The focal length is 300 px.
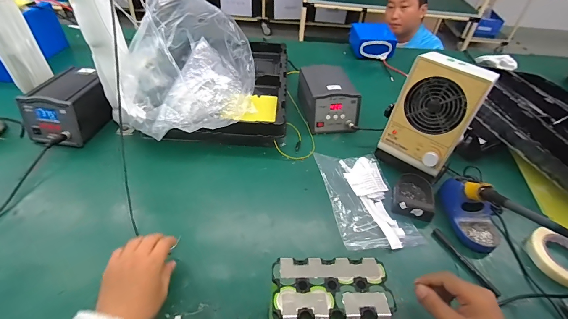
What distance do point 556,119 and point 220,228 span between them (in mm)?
865

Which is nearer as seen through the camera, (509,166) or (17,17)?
(17,17)

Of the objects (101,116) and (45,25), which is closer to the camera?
(101,116)

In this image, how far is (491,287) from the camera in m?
0.504

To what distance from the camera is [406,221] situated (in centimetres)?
58.8

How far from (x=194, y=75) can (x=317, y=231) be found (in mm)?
442

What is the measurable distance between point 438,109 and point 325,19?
7.452 ft

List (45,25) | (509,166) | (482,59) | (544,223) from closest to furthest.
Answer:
(544,223), (509,166), (45,25), (482,59)

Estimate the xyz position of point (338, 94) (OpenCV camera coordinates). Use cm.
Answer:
(13.6, -16.1, 74.1)

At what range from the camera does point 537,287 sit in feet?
1.652

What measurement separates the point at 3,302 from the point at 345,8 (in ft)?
6.415

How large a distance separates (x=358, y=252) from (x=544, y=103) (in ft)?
2.300

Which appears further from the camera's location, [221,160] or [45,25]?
[45,25]

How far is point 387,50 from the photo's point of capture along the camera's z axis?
1.062 metres

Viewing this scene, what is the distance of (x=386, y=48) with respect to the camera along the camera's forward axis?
3.468 ft

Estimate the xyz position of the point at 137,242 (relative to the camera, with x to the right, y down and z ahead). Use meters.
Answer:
(-0.211, 0.120, 0.432)

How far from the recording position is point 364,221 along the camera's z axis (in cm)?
56.9

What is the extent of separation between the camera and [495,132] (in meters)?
0.728

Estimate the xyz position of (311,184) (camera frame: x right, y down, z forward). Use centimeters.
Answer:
(6.0, 5.4, 64.7)

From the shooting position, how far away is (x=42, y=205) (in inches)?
22.01

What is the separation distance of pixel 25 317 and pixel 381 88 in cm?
105.1

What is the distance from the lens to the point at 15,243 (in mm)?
503

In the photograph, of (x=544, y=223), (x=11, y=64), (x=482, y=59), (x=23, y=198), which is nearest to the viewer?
(x=544, y=223)
